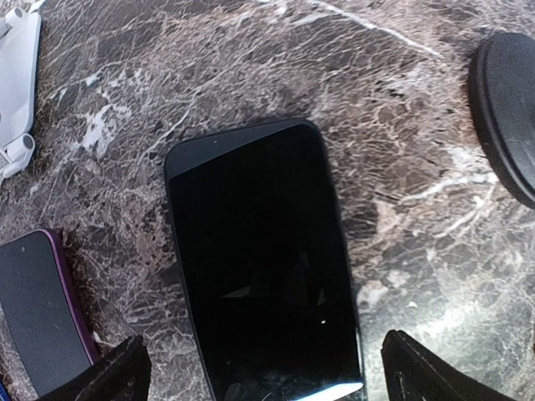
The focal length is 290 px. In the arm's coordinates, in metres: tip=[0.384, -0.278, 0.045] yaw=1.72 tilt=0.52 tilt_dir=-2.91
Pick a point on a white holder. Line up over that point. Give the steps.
White holder: at (19, 99)
Going straight down, the gripper lands at: (269, 332)
Error right in the picture ≈ -0.157 m
Error up in the picture ≈ 0.125 m
Picture right, in the arm's axes = (cos(yaw), sin(yaw)) = (cos(1.72), sin(1.72)) = (-0.149, 0.989)
Picture up, in the arm's axes = (-sin(yaw), cos(yaw)) = (-0.989, -0.149)
Move = error right × picture right + error up × picture up = -0.157 × (-0.149, 0.989) + 0.125 × (-0.989, -0.149) = (-0.100, -0.174) m
Goal = tip + move = (0.384, -0.278) + (-0.100, -0.174) = (0.284, -0.452) m
Length of the move = √((-0.100)² + (-0.174)²) = 0.201 m
Lined up to begin with (within 0.02 m)? 0.201 ≥ 0.02, so no
